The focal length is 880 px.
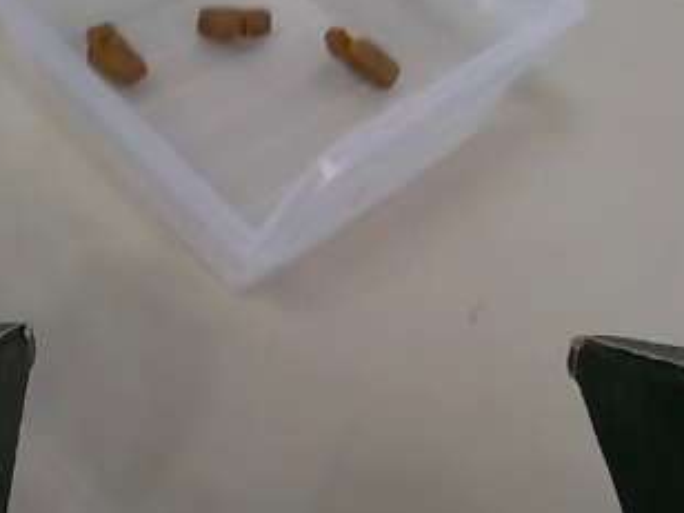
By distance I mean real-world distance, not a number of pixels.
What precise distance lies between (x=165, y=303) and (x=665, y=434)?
0.14 m

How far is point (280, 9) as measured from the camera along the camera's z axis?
28.0 centimetres

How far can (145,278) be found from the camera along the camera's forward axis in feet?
0.69

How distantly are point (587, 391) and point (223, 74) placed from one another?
0.18m

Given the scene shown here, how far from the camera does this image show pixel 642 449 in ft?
0.30

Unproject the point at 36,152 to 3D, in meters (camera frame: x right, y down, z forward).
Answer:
(-0.079, -0.027, 0.220)

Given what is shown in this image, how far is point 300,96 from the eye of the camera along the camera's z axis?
260 mm

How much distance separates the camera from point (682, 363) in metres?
0.09

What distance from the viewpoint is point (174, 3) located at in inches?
10.56

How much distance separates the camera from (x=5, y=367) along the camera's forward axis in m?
0.09

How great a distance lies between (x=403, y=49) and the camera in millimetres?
284

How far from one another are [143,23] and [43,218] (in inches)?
3.12

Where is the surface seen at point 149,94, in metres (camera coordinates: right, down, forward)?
(-0.054, -0.045, 0.242)

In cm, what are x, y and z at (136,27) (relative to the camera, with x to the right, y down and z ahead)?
(-6.1, -6.8, 25.7)

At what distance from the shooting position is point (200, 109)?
24.4 cm
